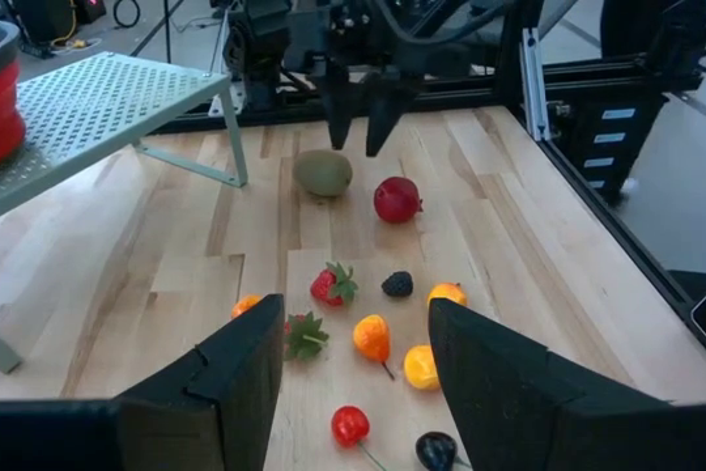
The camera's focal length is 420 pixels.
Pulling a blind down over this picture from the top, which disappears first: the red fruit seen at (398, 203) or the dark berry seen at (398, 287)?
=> the red fruit
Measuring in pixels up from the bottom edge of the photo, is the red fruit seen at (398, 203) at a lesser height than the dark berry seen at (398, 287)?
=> no
